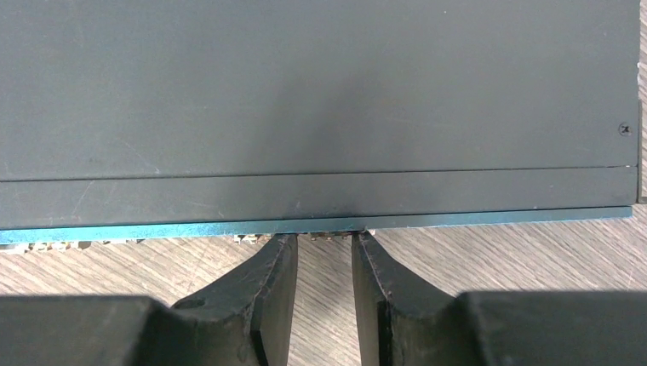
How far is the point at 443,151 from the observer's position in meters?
0.132

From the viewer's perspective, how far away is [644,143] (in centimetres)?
18.7

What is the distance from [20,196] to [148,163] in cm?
4.1

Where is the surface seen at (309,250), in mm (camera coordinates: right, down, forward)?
(-6, 32, 172)

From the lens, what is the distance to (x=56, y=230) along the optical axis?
0.121m

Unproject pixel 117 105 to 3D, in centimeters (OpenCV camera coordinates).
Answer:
(-6.7, -2.5, 12.2)

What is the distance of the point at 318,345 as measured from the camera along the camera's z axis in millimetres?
173

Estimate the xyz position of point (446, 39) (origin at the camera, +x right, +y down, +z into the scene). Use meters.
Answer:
(0.044, -0.052, 0.133)

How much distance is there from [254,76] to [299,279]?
0.094 m

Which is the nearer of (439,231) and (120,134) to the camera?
(120,134)

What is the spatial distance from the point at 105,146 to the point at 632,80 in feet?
0.636

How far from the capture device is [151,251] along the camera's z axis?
0.542 ft

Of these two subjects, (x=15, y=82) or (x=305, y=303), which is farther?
(x=305, y=303)

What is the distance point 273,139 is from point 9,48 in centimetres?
8.8

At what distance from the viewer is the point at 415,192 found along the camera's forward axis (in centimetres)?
13.1

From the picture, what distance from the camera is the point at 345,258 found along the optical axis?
0.174 meters

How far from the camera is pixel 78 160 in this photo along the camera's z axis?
0.121 metres

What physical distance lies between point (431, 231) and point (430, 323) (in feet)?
0.462

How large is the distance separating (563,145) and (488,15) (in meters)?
0.056

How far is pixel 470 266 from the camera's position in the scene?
7.06 inches

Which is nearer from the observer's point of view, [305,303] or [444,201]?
[444,201]
